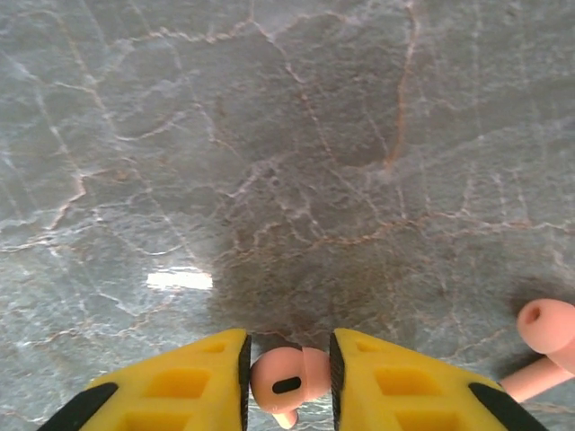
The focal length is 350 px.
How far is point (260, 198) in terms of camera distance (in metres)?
0.086

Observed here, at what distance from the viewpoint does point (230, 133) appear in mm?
82

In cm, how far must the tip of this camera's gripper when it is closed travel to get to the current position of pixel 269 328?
0.8

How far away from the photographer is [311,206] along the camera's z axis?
85 mm

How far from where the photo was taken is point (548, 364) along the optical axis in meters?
0.088

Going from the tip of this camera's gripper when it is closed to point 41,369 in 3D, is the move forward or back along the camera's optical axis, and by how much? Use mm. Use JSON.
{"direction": "forward", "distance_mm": 18}

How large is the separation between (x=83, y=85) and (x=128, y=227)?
0.036 meters

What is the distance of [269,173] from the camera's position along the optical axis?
3.30 inches

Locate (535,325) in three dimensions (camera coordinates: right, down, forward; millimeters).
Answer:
(57, 26, 81)

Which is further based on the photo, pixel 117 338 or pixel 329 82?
pixel 117 338

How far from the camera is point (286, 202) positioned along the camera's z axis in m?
0.086

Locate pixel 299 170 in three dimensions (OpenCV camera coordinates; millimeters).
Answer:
(2, -10, 83)

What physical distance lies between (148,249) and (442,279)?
3.02 inches

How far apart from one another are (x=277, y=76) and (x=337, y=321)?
6.4 centimetres

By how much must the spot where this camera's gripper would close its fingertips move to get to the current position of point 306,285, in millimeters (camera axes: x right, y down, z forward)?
(4, -16, -1)

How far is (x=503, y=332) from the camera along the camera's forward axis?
9.1 centimetres

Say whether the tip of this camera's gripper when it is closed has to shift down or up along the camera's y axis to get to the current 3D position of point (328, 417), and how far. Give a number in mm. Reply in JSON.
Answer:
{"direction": "down", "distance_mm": 27}

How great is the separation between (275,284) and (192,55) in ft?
0.193

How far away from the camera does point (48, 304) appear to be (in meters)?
0.103

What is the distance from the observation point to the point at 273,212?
0.284 feet

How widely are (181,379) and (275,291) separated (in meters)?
0.032

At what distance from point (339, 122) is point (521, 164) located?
0.042m

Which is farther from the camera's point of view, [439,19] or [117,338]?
[117,338]

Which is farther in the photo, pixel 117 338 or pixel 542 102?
pixel 117 338

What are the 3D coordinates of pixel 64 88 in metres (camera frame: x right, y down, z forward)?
(-0.054, -0.029, 0.082)
